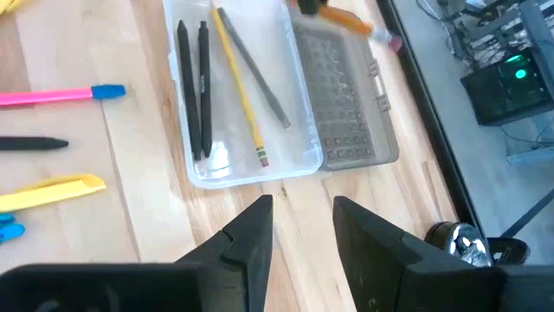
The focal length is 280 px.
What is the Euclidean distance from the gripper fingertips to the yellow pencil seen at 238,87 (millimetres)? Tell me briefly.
Around 215 mm to the yellow pencil seen at 238,87.

